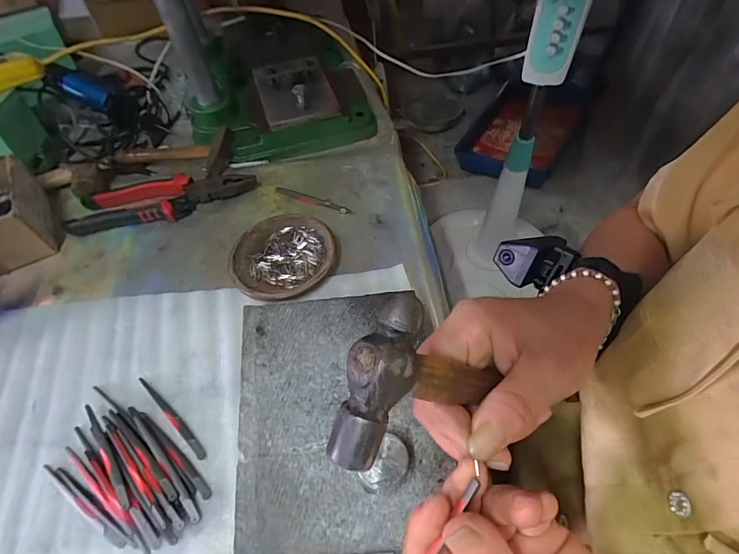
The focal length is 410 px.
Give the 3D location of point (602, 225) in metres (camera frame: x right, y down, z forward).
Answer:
(0.200, -0.044, 0.354)

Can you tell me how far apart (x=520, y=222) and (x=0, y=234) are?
1060 mm

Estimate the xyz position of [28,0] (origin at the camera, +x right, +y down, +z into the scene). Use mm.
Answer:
(-585, -475, 708)

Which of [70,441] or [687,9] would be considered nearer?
[70,441]

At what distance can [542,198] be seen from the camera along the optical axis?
1178 mm

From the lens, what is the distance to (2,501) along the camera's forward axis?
33.7cm

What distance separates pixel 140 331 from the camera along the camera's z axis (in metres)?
0.422

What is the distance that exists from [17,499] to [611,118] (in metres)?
1.282

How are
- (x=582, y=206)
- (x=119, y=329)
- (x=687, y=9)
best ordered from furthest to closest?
(x=582, y=206), (x=687, y=9), (x=119, y=329)

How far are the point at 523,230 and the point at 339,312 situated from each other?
0.897 metres

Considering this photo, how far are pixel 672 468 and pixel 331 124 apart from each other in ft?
1.713

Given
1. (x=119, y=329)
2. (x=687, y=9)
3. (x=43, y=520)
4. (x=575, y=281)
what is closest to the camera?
(x=575, y=281)

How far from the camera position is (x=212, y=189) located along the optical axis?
520 millimetres

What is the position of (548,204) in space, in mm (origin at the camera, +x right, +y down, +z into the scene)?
(506, -204, 1164)

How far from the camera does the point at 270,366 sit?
331 mm

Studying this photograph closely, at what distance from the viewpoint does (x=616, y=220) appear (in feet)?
1.159

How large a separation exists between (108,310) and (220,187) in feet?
0.632

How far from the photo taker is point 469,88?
5.219 ft

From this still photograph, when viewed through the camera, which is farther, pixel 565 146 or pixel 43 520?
pixel 565 146

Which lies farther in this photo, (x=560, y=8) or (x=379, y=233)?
(x=560, y=8)

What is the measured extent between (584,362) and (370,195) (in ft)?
1.194

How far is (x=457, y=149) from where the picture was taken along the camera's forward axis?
1329 mm

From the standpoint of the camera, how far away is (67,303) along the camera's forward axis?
1.477 feet
